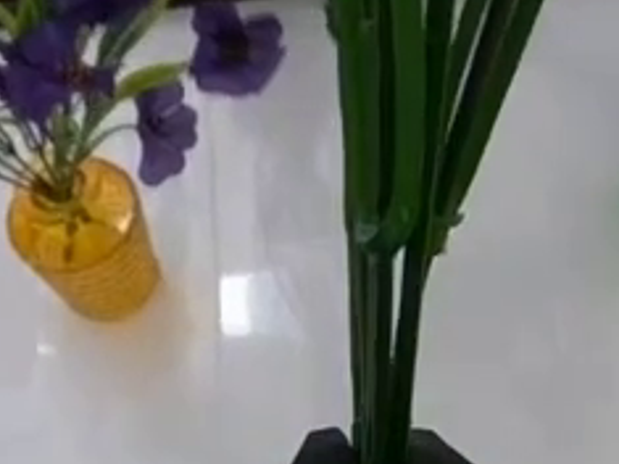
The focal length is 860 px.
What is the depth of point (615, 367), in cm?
47.5
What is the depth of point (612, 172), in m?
0.528
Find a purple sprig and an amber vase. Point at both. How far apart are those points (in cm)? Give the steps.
Purple sprig: pixel (375, 251), depth ~ 10.6 cm
Amber vase: pixel (80, 243), depth ~ 44.6 cm
Difference in the image plane ~ 12.9 cm
Depth difference = 44.6 - 10.6 = 34.0 cm
Straight-line distance = sqrt(difference in the image plane**2 + depth difference**2) = sqrt(12.9**2 + 34.0**2) = 36.4 cm
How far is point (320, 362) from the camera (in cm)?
49.4
